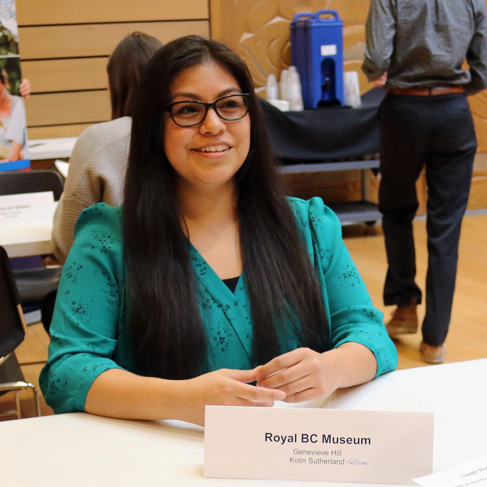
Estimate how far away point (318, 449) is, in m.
1.07
